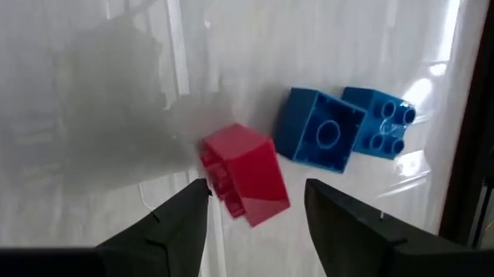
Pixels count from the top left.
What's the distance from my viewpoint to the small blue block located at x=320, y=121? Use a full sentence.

The estimated depth of the small blue block located at x=320, y=121 from the camera is 4.8 in.

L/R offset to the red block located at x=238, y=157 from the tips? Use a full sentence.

With respect to the gripper tips, the lateral displacement of the red block located at x=238, y=157 is 0.2 in to the left.

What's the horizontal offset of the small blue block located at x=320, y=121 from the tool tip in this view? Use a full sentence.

To line the gripper up with the small blue block located at x=320, y=121, it needs to move 1.2 in to the right.

